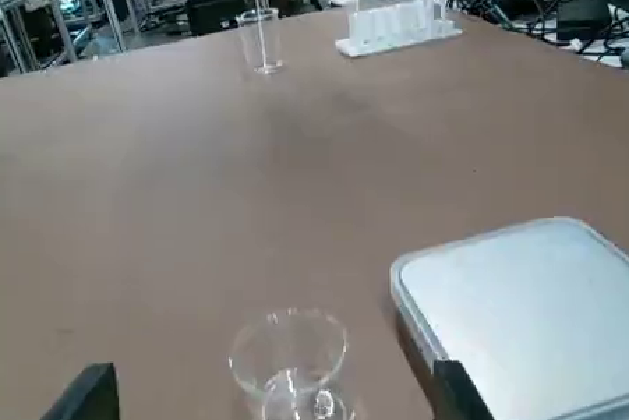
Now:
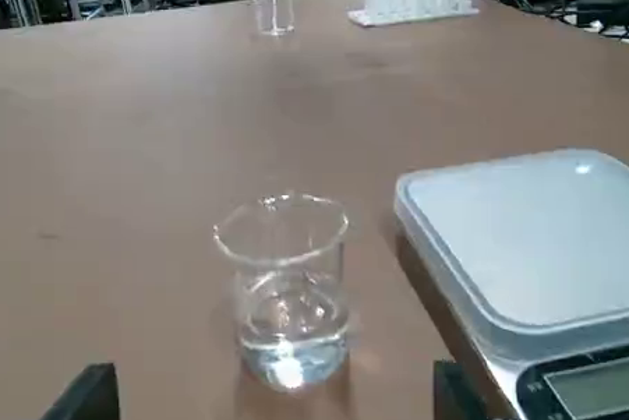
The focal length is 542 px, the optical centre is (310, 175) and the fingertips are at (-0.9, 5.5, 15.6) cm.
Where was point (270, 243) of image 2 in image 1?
[279, 358]
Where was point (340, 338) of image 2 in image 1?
out of view
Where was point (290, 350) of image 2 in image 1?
out of view
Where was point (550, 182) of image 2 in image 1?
[529, 259]
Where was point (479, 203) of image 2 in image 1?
[465, 287]
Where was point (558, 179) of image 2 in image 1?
[537, 256]
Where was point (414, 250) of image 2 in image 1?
[411, 338]
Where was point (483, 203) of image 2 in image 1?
[468, 287]
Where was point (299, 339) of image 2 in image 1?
out of view
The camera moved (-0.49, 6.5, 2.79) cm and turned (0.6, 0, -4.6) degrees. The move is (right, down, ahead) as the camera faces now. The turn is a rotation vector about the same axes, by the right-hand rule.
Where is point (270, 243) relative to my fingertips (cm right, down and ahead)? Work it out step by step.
Match in image 1: (279, 358)
Lens distortion: small
Corrected for the turn = (279, 358) rotated by (-0.6, 0, 4.6) degrees = (264, 361)
Shift in y = 361 − 243 = 118 px
Pixels from centre = 361 − 175 = 186 px
Depth = (focal length × move down − pixels from centre × move ahead) ÷ shift = (542 × 6.5 − 186 × 2.79) ÷ 118 = (3523 − 518.94) ÷ 118 = 3004.06 ÷ 118 = 25.5 cm
Right of the camera = (x − centre x) × depth ÷ focal length = (270 − 310) × 25.5 ÷ 542 = -1.9 cm
Down from the camera = (y − centre y) × depth ÷ focal length = (243 − 175) × 25.5 ÷ 542 = 3.2 cm
Offset = (right, down, depth) − fingertips = (-1.9, 3.2, 25.5) − (-0.9, 5.5, 15.6) = (-1.0, -2.3, 9.9) cm
Would closing now pinch that exact spot? no
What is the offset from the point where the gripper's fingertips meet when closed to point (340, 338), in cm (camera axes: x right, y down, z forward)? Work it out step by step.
Match in image 1: out of view, so can't triangulate
Depth by eye ≈ 25.1 cm
Right of the camera = (x − centre x) × depth ÷ focal length = (340 − 310) × 25.1 ÷ 542 = 1.4 cm
Down from the camera = (y − centre y) × depth ÷ focal length = (338 − 175) × 25.1 ÷ 542 = 7.5 cm
Offset = (right, down, depth) − fingertips = (1.4, 7.5, 25.1) − (-0.9, 5.5, 15.6) = (2.3, 2.0, 9.5) cm
Would closing now pinch that exact spot? no
